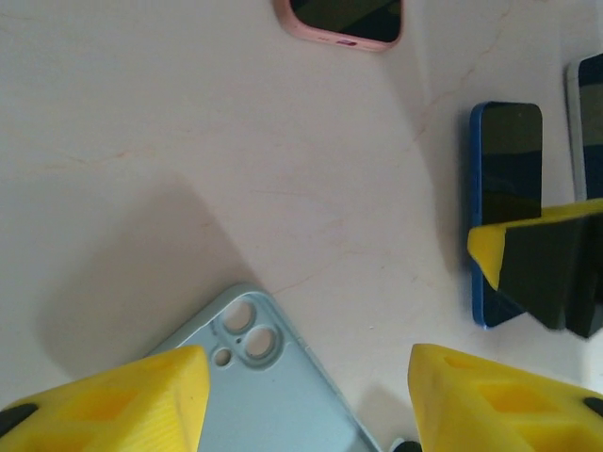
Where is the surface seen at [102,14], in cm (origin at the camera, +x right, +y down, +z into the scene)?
(-7.3, -7.7, 13.3)

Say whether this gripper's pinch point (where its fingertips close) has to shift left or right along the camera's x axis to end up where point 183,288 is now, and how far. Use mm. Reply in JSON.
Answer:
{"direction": "left", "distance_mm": 51}

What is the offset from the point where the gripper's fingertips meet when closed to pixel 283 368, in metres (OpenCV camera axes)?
(-0.011, 0.036, 0.088)

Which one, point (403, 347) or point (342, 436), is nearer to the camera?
point (342, 436)

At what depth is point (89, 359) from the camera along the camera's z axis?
5.41 inches

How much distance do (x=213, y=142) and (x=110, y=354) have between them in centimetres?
9.4

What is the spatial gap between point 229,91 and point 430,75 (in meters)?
0.13

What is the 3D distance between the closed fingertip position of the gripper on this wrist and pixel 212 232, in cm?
8.4

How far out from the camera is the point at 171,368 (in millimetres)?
77

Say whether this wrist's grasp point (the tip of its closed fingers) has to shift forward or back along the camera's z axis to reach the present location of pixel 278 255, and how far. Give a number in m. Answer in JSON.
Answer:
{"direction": "forward", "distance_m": 0.084}

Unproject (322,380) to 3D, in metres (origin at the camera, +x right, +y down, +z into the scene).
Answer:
(0.011, 0.082, 0.195)

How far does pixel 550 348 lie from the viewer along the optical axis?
328 mm

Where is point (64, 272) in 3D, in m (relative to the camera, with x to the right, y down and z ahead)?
(-0.085, 0.017, 0.132)

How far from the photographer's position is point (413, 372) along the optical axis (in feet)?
0.29

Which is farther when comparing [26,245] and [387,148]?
[387,148]

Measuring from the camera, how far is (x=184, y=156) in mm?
151

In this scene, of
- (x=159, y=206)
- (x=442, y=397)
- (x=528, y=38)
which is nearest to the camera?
(x=442, y=397)

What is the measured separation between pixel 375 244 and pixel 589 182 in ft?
0.83

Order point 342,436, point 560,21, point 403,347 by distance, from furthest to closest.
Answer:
point 560,21
point 403,347
point 342,436

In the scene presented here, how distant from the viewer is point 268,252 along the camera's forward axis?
0.17 metres

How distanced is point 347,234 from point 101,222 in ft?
0.38

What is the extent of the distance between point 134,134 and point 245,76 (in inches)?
2.15

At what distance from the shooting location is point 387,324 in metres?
0.22

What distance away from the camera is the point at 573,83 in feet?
1.01

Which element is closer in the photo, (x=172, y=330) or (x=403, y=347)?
(x=172, y=330)

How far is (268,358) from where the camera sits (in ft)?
0.58

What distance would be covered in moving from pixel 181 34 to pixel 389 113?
0.12 metres
